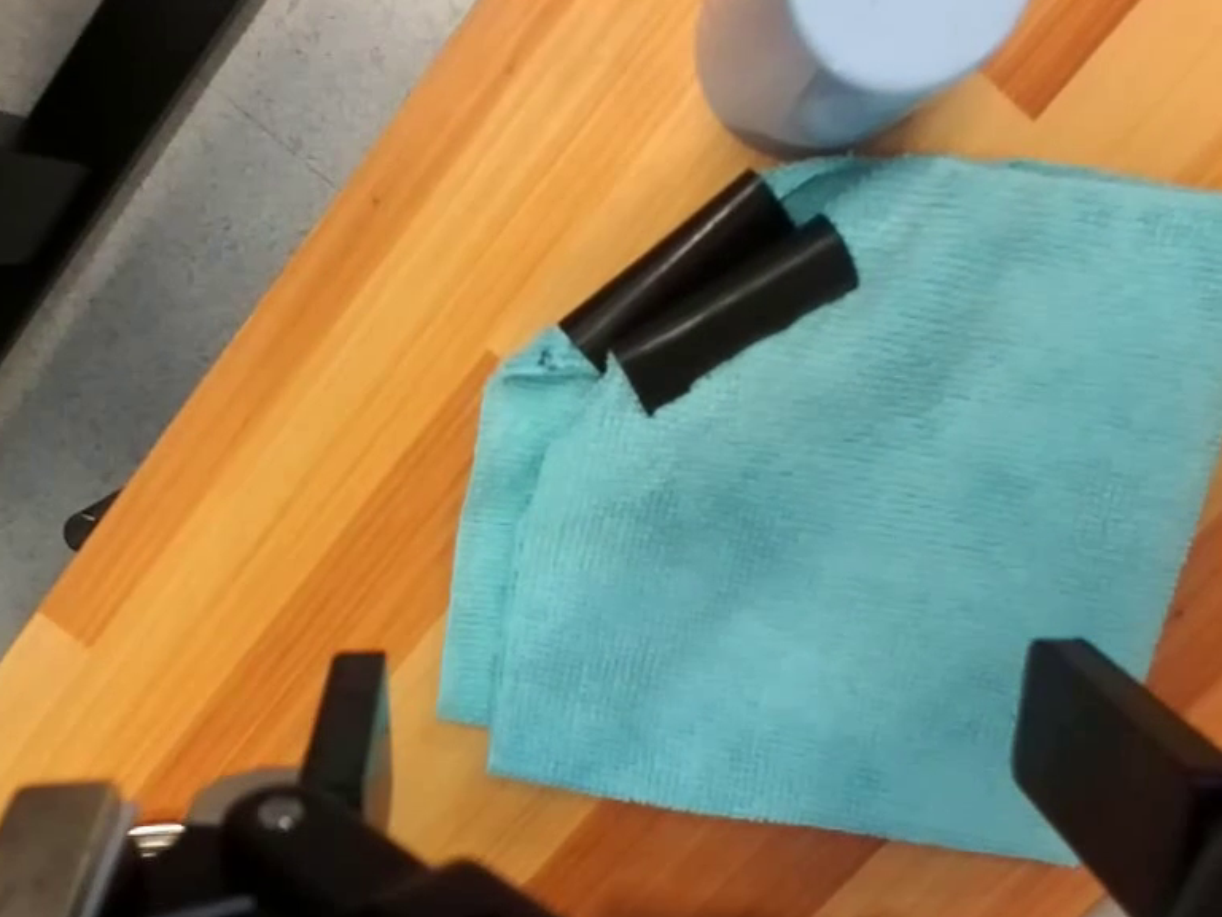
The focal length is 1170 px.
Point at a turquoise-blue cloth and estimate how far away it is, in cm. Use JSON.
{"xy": [770, 564], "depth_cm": 27.4}
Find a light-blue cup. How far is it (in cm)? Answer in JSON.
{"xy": [826, 59], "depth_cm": 20.3}
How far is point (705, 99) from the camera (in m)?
0.262
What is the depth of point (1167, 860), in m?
0.128
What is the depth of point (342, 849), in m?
0.107
